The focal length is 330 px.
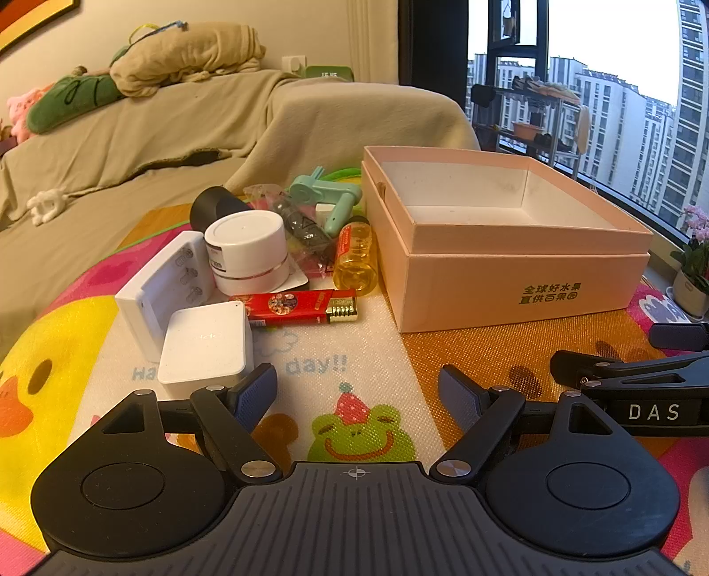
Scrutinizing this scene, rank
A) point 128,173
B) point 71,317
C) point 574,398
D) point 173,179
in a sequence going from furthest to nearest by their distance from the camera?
point 128,173, point 173,179, point 71,317, point 574,398

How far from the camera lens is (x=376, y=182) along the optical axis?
0.248 meters

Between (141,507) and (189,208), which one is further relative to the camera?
(189,208)

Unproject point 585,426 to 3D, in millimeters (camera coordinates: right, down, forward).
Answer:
(66, 39, 72)

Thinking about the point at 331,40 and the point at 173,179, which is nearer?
the point at 173,179

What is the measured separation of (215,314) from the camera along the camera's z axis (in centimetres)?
17.1

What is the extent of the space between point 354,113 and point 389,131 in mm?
54

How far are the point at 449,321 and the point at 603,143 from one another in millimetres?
2546

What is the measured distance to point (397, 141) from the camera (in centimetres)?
42.1

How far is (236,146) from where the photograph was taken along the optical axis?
87.8 cm

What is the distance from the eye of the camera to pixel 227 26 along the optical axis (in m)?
0.708

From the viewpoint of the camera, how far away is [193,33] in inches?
26.25

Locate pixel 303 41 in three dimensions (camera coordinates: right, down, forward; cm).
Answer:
(-18.4, -91.3, 94.4)

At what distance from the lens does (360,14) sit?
70.1 centimetres

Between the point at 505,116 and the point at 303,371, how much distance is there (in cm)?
298.1

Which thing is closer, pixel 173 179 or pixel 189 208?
pixel 189 208

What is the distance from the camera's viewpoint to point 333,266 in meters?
0.241

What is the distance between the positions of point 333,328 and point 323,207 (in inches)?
5.34

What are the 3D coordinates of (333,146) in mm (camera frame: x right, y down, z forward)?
(-28, -193, 408)

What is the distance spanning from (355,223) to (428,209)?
12.7cm

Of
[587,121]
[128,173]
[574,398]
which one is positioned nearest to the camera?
[574,398]

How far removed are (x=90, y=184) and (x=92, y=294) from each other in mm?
923

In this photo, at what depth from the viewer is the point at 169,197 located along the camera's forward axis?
608 millimetres
